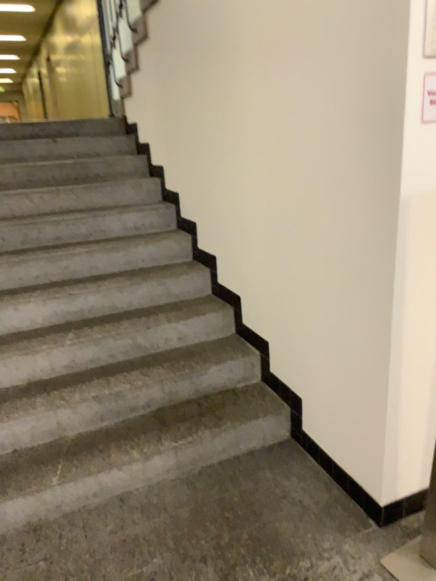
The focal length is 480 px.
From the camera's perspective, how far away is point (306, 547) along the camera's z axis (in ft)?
5.54

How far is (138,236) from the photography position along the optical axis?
3.25 meters

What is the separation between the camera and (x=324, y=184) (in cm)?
173

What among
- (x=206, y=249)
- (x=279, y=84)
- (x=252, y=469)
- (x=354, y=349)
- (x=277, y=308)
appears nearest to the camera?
(x=354, y=349)

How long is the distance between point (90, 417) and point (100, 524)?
0.48m

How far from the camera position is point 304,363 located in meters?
2.09

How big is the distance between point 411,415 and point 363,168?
2.84 feet

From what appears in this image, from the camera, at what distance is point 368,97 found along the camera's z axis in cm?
146

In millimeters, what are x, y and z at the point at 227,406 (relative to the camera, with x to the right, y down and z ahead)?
(49, 599, 2352)

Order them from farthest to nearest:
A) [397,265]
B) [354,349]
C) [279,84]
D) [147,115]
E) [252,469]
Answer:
[147,115] → [252,469] → [279,84] → [354,349] → [397,265]

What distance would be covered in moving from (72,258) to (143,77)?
153 cm

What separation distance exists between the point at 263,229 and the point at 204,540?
1306 mm

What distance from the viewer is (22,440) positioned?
210 centimetres

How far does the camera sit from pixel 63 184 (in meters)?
3.53

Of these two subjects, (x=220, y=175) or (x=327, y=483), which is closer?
(x=327, y=483)

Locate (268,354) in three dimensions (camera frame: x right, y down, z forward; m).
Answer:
(0.26, 0.35, 2.43)

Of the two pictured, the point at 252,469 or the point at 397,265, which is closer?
the point at 397,265

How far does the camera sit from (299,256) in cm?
198

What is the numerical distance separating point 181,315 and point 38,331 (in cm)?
76

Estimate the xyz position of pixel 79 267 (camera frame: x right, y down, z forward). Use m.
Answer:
(-0.82, -0.10, 2.88)

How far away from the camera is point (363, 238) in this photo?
1579 mm

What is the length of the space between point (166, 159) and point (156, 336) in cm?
141

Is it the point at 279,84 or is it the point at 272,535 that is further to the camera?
the point at 279,84
